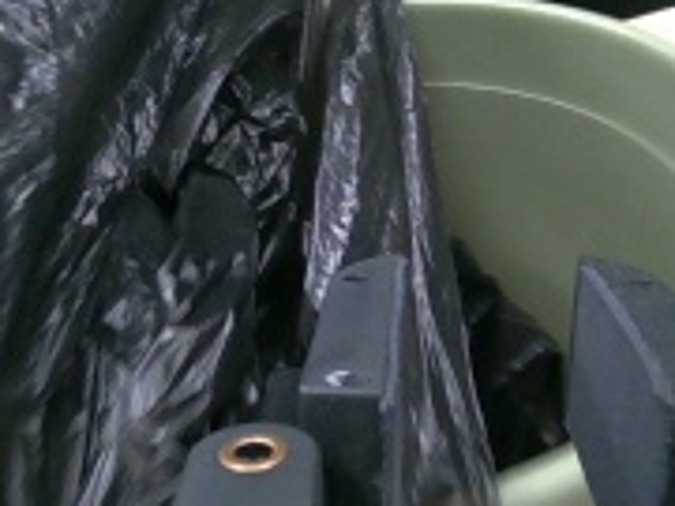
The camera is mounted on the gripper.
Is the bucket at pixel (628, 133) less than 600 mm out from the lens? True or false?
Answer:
true
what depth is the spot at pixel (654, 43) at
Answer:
236 mm
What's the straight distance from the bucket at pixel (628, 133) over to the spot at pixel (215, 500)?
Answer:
222 mm
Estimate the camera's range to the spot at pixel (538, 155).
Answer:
288 mm
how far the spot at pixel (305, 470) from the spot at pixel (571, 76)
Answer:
228 mm
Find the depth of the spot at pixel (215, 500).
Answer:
65 mm
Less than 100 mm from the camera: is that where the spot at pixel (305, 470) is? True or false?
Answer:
true
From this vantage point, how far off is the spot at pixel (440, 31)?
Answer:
287 mm
